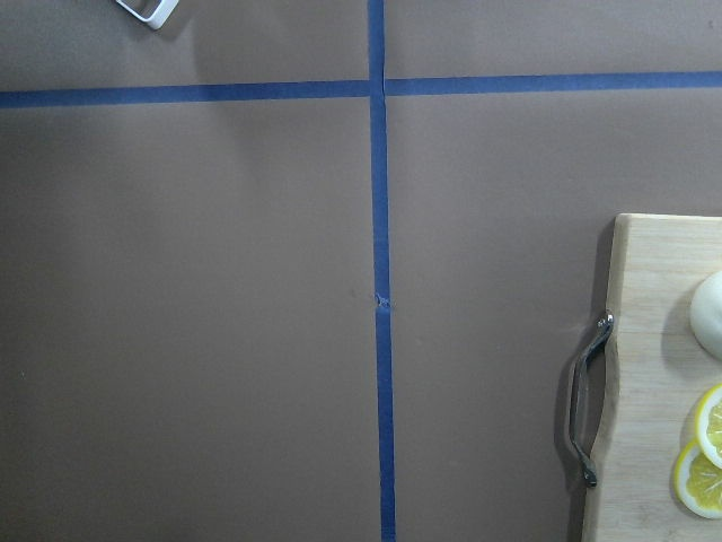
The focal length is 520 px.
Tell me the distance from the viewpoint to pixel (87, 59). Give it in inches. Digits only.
12.4
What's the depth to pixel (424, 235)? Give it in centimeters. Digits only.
32.8
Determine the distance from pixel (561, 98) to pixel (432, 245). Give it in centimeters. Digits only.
11.7
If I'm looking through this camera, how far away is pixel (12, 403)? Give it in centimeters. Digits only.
34.2
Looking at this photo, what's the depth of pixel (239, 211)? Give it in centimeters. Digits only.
32.7
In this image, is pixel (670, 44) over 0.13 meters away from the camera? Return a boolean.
true
